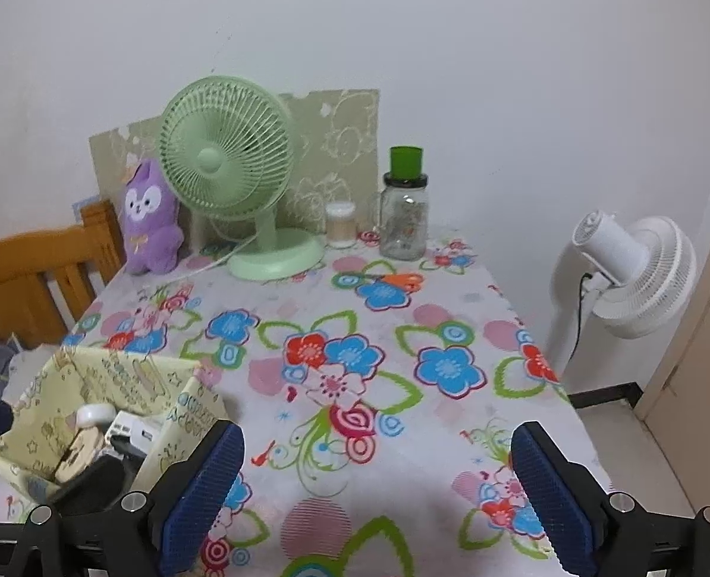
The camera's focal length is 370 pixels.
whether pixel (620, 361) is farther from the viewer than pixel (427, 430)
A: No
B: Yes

B: Yes

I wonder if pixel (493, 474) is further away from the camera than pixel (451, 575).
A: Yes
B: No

A: Yes

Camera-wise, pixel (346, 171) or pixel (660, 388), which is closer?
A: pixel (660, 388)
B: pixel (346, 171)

B: pixel (346, 171)

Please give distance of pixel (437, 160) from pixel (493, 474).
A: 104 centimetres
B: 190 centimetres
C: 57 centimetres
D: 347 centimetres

C: 57 centimetres

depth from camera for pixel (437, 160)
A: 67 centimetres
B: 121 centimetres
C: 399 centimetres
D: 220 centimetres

A: 67 centimetres

